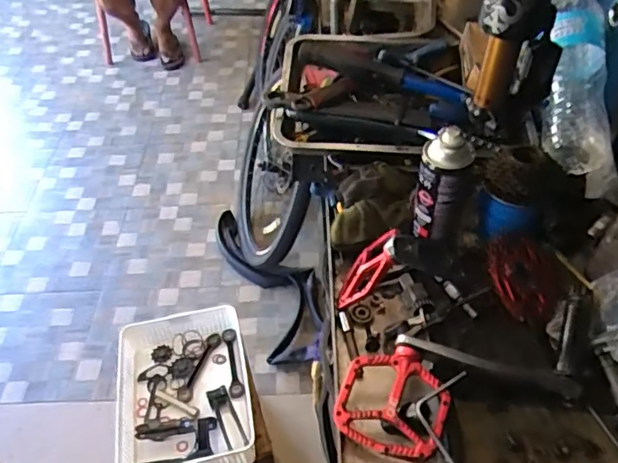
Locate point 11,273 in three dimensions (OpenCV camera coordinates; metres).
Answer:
(-1.025, 0.144, 1.932)

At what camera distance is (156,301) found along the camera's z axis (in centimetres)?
187.0

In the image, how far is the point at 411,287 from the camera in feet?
2.350

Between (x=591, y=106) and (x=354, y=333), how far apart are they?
0.499 meters

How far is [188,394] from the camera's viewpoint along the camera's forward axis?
3.776ft

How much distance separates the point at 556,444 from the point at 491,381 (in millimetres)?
88

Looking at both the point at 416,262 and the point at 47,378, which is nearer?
the point at 416,262

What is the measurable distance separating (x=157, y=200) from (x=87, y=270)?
15.42 inches

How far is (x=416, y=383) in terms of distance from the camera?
64.4 centimetres

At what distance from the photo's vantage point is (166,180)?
7.482 feet

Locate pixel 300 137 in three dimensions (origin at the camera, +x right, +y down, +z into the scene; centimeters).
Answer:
(-1.4, -14.5, 86.7)

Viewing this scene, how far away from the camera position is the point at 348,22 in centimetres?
127.7

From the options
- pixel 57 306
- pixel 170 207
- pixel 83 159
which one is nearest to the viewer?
pixel 57 306

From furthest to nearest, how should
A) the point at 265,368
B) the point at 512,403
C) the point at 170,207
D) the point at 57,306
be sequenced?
the point at 170,207
the point at 57,306
the point at 265,368
the point at 512,403

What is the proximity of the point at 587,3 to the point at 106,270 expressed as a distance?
1.652m

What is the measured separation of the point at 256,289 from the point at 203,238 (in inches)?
12.69

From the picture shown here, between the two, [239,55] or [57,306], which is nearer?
[57,306]

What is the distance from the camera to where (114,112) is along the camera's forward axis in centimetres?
259.7

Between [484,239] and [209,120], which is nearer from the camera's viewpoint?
[484,239]

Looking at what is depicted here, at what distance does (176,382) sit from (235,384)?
12.6cm

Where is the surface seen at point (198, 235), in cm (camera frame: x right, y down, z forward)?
(-40.5, 1.5, 206.4)

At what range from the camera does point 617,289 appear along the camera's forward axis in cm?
63.8

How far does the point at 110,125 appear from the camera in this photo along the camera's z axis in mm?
2542
